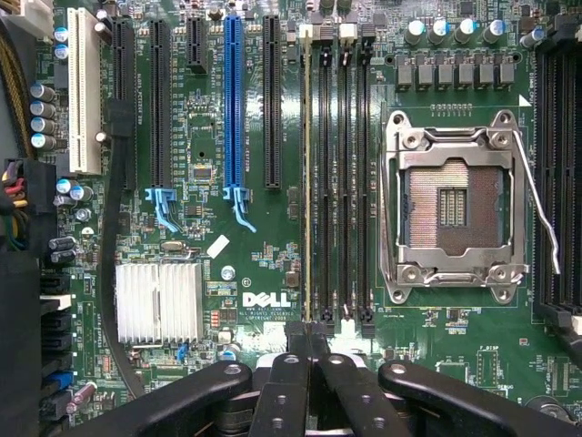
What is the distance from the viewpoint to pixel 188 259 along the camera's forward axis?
0.199 m

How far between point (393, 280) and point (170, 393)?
0.135 m

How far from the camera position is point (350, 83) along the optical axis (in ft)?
0.626

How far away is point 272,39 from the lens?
7.40 inches

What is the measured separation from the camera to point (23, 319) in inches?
6.64

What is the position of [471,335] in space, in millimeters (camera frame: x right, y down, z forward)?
(99, 61, 193)

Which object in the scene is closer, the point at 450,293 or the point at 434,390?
the point at 434,390

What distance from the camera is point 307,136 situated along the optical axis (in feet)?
0.580

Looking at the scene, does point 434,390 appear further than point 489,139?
No

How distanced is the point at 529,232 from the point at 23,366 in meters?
0.263

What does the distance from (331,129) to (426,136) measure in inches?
1.97

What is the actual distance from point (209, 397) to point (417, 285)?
0.134m

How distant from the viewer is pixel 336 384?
95mm

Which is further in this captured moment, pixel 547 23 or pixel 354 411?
pixel 547 23

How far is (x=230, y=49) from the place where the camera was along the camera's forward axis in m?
0.187

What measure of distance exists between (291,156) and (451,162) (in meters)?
0.085

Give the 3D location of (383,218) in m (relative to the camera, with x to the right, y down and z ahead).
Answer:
(0.050, -0.003, 0.192)

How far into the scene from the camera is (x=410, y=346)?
0.640ft

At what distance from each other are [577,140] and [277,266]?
6.79 inches

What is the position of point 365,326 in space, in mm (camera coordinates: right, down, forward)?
(38, 52, 179)

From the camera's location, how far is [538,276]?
0.186 meters
